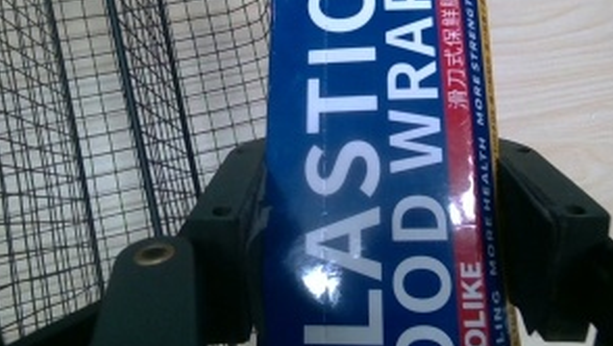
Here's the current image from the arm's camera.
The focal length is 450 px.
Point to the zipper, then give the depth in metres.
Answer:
This photo doesn't show any zipper.
